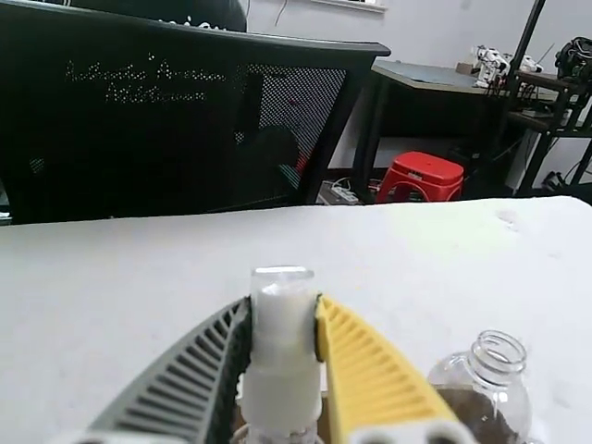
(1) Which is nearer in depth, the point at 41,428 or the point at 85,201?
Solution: point at 41,428
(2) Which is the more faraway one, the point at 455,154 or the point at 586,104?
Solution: point at 455,154
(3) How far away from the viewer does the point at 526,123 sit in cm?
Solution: 164.7
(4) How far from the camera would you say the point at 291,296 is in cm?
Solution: 12.0
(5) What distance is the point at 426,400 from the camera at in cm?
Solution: 8.4
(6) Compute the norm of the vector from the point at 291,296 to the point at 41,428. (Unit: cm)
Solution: 19.7
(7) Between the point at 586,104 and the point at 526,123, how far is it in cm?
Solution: 20.5
